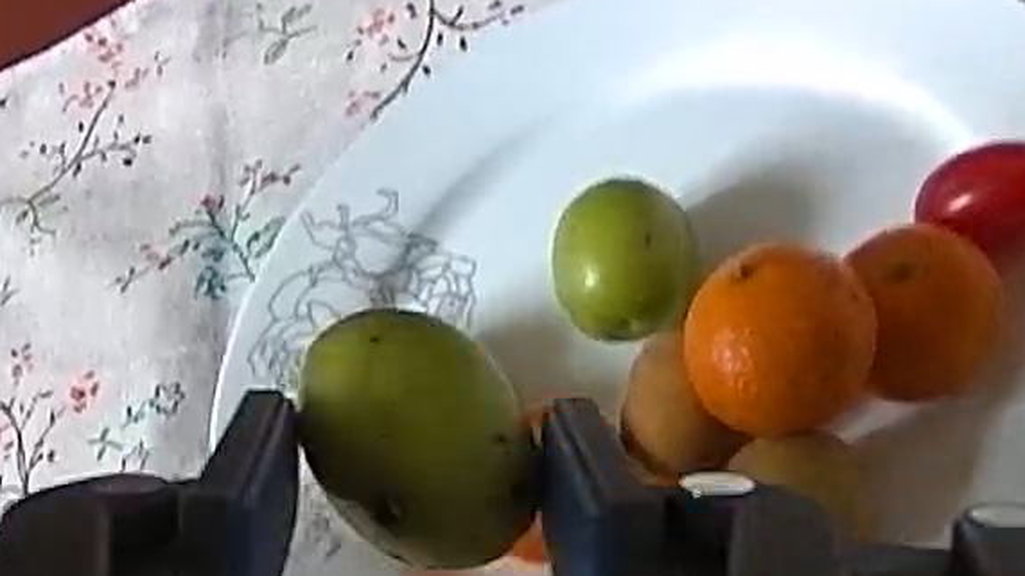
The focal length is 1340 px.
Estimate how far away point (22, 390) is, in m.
0.35
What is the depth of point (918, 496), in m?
0.21
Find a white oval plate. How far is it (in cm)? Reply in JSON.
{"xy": [790, 92], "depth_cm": 29.6}
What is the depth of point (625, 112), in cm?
31.5
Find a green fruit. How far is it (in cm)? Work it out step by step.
Position in the image: (411, 440)
Edges: (371, 311), (457, 568)
Size in pixels = sqrt((457 - 371)**2 + (568 - 311)**2) = 271 px
Physical size ~ 2.9 cm
Depth = focal length * physical size / size in pixels = 1340 * 2.9 / 271 = 14.3 cm
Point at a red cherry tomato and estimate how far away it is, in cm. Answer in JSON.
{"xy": [989, 196], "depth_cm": 22.9}
